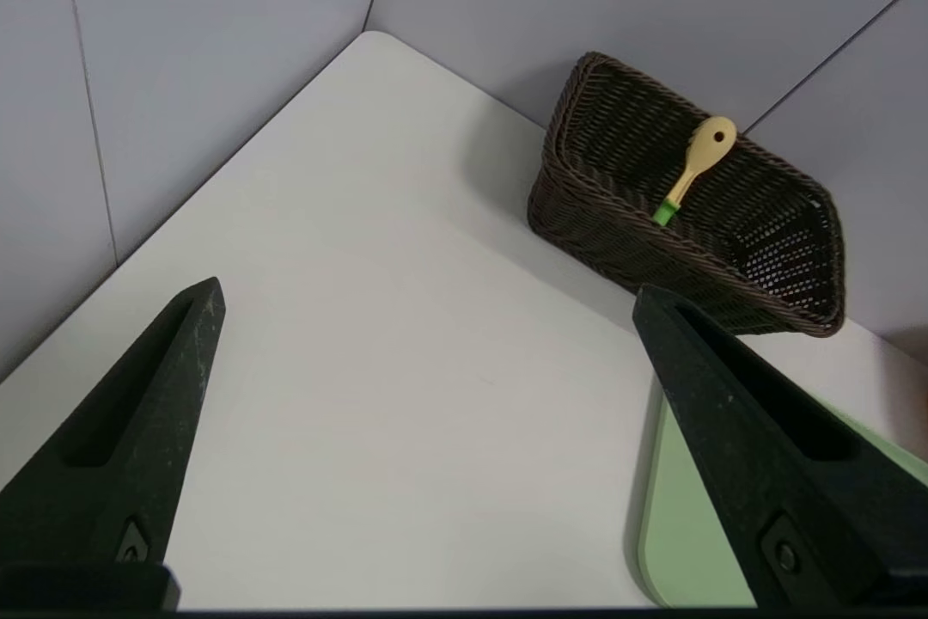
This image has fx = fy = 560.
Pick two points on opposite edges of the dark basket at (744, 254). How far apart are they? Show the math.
True size ≈ 29.8 cm
Edge pixels: (548, 128), (844, 311)
Size in pixels = √((844 - 548)² + (311 - 128)²) = 348 px
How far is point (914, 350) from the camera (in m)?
0.634
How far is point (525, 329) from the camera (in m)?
0.477
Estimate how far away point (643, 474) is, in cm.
44.3
